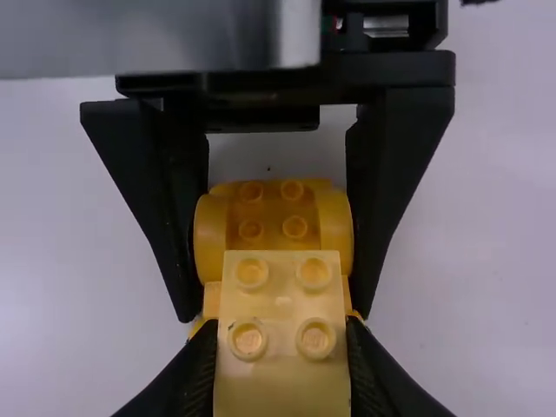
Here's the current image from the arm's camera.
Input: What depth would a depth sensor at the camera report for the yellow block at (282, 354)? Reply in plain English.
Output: Estimated at 0.080 meters.
